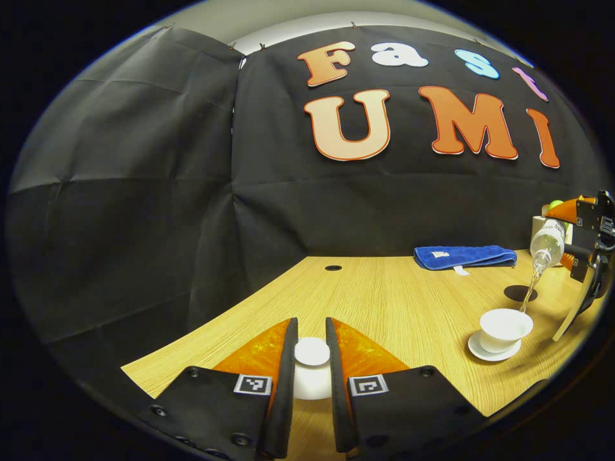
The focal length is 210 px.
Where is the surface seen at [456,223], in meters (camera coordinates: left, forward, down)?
(-0.548, 0.612, -0.030)

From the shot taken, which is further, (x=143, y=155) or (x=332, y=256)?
(x=332, y=256)

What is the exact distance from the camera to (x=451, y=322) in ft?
0.909

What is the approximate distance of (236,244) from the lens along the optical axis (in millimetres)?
819

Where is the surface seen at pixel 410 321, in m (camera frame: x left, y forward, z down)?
(-0.196, 0.320, 0.196)

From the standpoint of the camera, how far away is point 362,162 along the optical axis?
0.703 meters

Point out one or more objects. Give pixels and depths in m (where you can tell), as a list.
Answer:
- small white box (540, 224)
- wooden table (386, 301): 0.423 m
- folded blue towel (464, 256): 0.555 m
- white teacup lid (311, 368)

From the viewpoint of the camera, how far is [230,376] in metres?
0.061

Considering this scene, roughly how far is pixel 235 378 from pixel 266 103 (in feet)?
3.273

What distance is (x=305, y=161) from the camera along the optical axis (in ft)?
2.549

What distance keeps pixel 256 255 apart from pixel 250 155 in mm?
491

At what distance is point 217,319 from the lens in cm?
35.2

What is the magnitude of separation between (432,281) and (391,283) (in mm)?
128

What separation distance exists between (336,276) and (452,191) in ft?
1.764

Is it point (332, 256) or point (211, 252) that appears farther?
point (332, 256)

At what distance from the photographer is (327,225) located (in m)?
0.823

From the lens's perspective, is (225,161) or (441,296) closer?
(441,296)

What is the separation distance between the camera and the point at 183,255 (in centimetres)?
57.1
